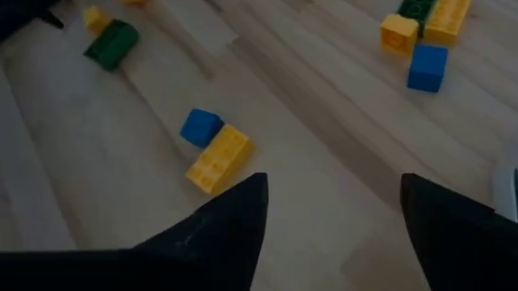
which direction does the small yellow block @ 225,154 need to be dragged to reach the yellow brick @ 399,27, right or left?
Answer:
right
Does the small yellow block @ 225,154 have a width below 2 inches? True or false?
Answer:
true
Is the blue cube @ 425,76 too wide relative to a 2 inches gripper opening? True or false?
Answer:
false
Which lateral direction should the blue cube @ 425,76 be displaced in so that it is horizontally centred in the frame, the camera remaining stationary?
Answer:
left
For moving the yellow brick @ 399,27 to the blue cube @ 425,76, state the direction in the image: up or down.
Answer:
down
